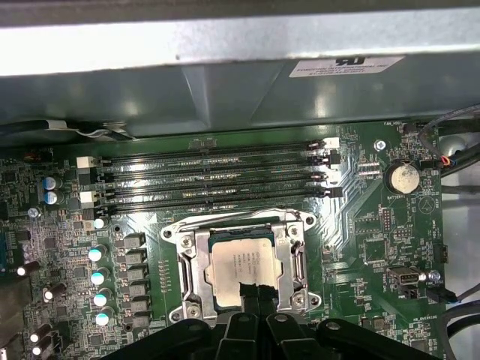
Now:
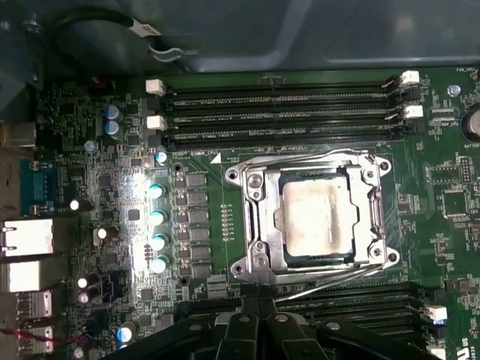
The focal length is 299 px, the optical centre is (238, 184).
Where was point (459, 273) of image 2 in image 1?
[375, 311]
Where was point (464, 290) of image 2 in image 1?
[378, 326]
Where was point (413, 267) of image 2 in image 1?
[334, 308]
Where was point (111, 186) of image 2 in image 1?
[56, 247]
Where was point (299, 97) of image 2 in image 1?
[229, 158]
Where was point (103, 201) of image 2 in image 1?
[51, 261]
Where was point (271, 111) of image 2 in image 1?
[202, 173]
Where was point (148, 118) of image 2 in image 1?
[81, 193]
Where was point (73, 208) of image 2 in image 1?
[20, 273]
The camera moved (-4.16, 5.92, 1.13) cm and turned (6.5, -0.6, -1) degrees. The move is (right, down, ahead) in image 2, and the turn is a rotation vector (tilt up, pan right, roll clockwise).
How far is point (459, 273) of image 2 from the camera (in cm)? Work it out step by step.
Same point in image 1: (375, 311)
Lens distortion: small
Corrected for the turn = (375, 311) rotated by (-6.5, 0.6, 1) degrees = (384, 357)
Parallax in y = 357 − 273 = 84 px
Pixels from centre = 357 − 184 = 173 px
Depth = (focal length × move down − pixels from centre × move ahead) / parallax = (299 × 5.92 − 173 × 1.13) / 84 = (1770.08 − 195.49) / 84 = 1574.59 / 84 = 18.7 cm
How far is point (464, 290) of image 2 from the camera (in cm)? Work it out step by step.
Same point in image 1: (378, 326)
Lens distortion: small
Corrected for the turn = (378, 326) rotated by (-6.5, 0.6, 1) degrees = (388, 374)
Parallax in y = 374 − 290 = 84 px
Pixels from centre = 374 − 184 = 190 px
Depth = (focal length × move down − pixels from centre × move ahead) / parallax = (299 × 5.92 − 190 × 1.13) / 84 = (1770.08 − 214.7) / 84 = 1555.38 / 84 = 18.5 cm
